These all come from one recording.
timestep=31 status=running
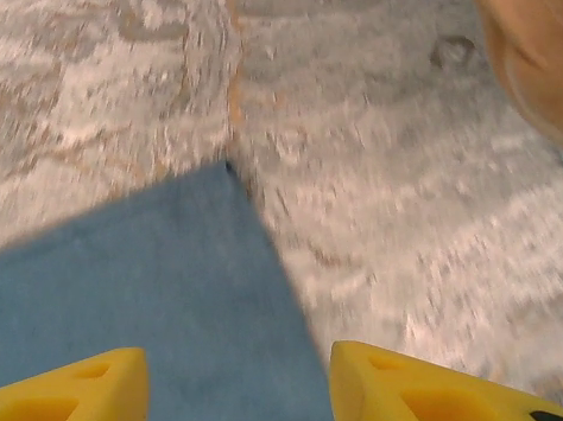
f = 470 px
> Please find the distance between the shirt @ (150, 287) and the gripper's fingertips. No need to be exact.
The shirt @ (150, 287) is 0.08 m away.
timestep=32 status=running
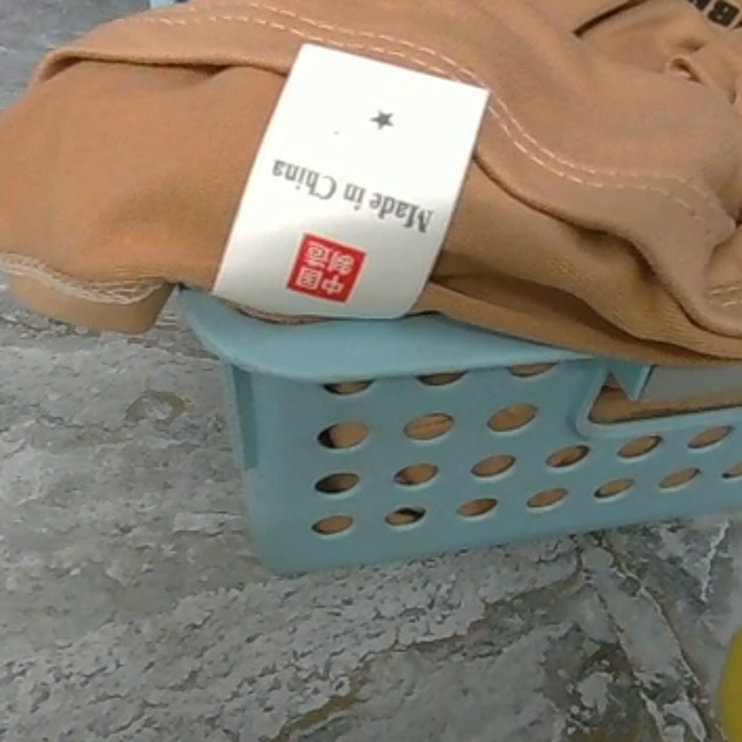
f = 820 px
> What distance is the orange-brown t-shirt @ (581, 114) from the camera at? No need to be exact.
About 0.12 m from the camera.
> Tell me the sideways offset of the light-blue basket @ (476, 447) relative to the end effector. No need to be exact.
Best guess: 0.03 m right.
